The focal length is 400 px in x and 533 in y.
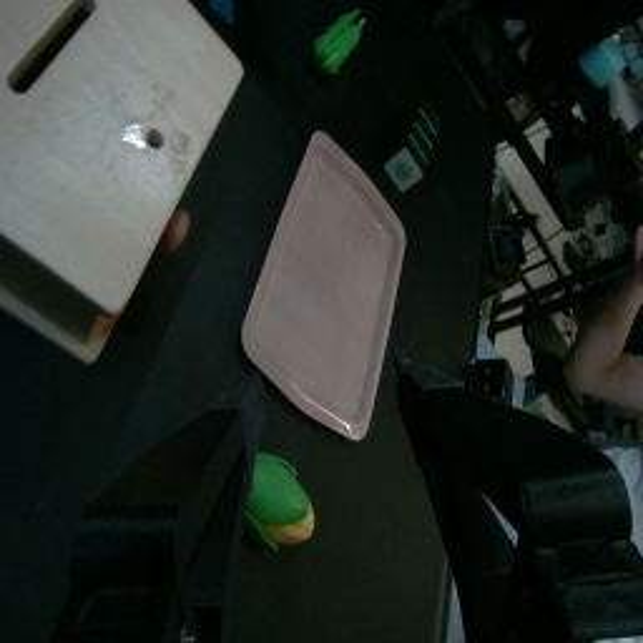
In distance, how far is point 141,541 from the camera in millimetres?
69

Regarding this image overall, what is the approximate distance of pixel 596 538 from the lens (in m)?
0.072

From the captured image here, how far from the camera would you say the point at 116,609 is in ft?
0.223

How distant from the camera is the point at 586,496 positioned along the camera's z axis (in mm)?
72

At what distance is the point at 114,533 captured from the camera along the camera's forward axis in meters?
0.070

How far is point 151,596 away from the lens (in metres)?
0.069

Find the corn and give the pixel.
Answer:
[277, 501]
